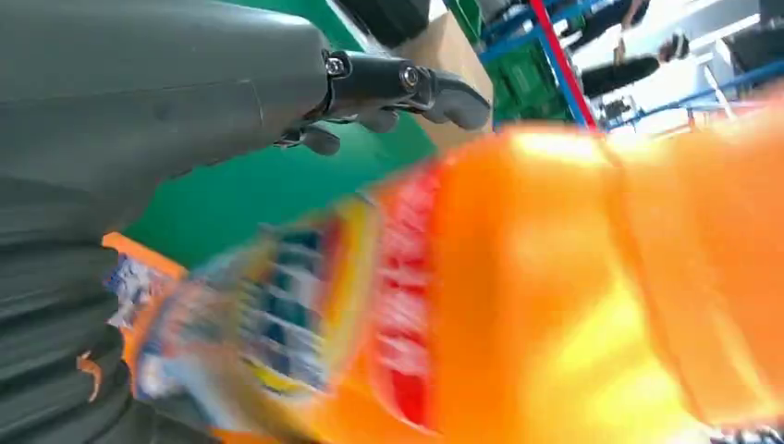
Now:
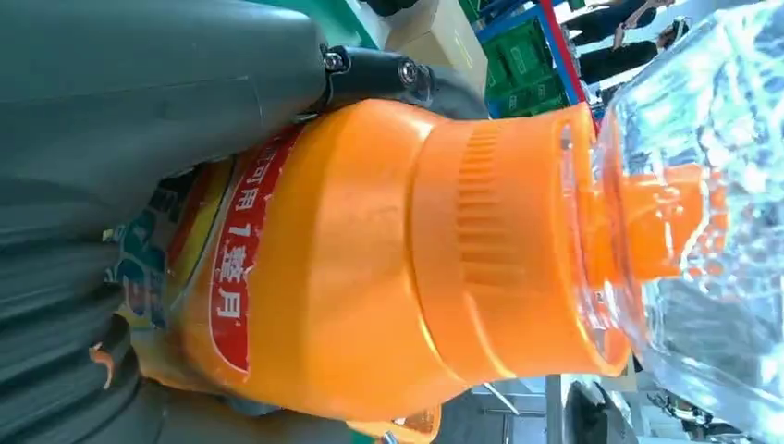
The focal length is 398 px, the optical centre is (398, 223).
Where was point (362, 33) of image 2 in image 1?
hidden
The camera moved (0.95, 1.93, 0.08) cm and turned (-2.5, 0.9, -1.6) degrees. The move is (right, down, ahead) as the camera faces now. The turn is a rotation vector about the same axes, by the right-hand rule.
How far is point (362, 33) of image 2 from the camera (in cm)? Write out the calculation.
In image 1: hidden, so can't triangulate
Depth by eye ~ 71.5 cm
